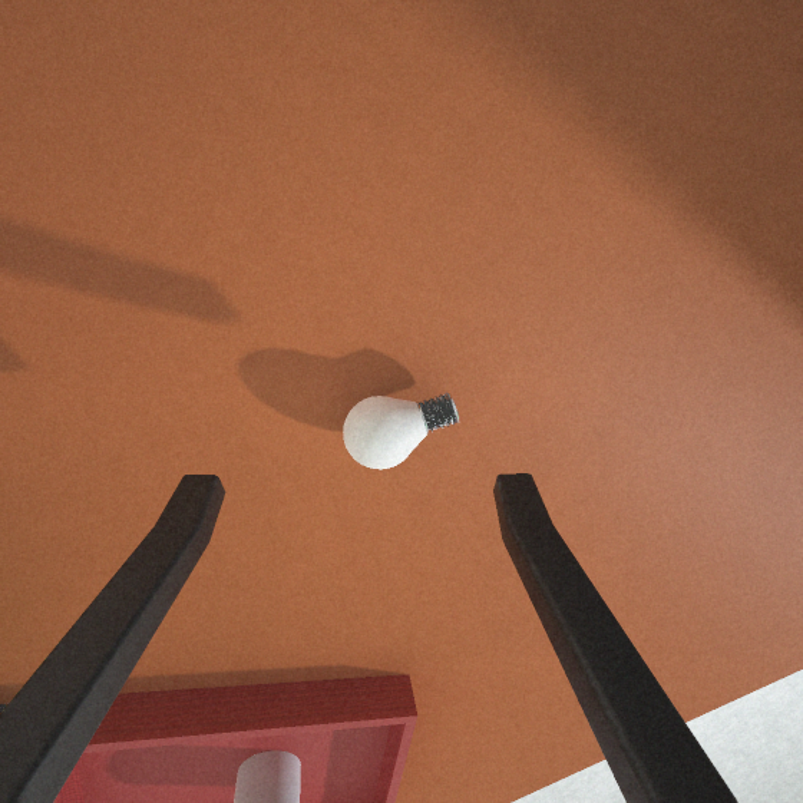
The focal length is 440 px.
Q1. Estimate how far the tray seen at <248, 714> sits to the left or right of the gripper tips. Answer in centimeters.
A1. left by 5.6

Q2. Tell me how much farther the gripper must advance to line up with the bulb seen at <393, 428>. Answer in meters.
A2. 0.022

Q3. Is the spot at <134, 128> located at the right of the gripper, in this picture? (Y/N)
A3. N

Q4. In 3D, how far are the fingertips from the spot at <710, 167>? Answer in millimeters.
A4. 154

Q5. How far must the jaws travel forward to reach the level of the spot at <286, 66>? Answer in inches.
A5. 2.8

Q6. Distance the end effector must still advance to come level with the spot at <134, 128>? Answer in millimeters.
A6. 61

